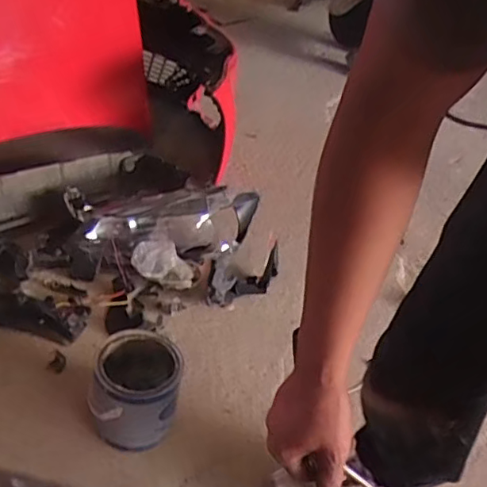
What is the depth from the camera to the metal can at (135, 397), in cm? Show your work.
Edges: (134, 329), (134, 451)
Physical size across the line of sight ≈ 22.4 cm
Size in pixels = 451 - 329 = 122 px
Focal length ≈ 570 px
Depth = focal length × physical size / size in pixels = 570 × 22.4 / 122 = 104.7 cm
